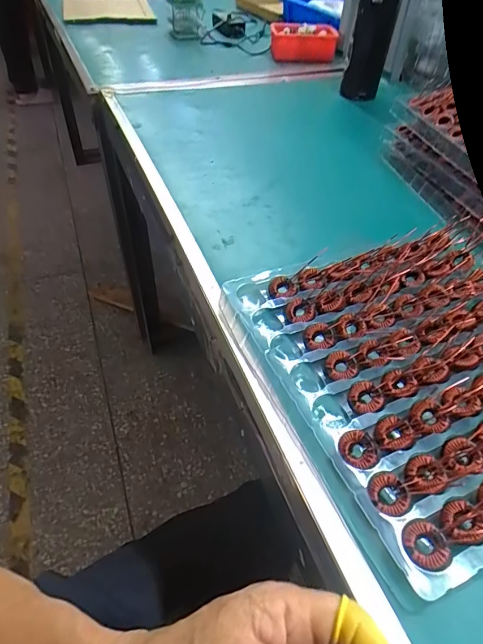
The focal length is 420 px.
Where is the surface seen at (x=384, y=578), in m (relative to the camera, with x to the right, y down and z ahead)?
(0.090, 0.160, 0.262)

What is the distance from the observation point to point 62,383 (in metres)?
1.178

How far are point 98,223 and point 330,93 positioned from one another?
100.2cm

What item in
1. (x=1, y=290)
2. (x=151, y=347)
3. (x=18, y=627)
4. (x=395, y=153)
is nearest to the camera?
(x=18, y=627)

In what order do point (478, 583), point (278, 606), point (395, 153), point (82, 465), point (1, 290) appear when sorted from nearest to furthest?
point (278, 606)
point (478, 583)
point (395, 153)
point (82, 465)
point (1, 290)

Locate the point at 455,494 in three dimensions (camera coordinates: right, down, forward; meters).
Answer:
(0.142, 0.115, 0.278)

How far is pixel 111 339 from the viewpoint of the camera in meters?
1.306

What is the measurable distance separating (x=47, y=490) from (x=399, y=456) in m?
0.938

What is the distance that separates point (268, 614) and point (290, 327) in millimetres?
228

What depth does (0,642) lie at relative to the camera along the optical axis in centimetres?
21.9

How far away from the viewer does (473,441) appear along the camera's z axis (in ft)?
1.002

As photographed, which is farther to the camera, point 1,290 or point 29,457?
point 1,290

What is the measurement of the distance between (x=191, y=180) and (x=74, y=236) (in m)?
1.164

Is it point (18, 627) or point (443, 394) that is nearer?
point (18, 627)

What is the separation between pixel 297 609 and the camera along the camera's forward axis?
0.193 meters

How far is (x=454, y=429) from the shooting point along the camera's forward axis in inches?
12.22

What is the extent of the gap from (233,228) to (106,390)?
82.8 cm

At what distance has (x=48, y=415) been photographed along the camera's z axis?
43.67 inches

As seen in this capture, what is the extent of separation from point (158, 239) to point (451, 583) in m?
0.983

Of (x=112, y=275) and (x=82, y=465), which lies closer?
(x=82, y=465)

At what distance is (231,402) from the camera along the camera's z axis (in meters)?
1.145

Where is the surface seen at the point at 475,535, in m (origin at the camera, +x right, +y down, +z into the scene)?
(0.145, 0.132, 0.258)

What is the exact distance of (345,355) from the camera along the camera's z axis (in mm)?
354
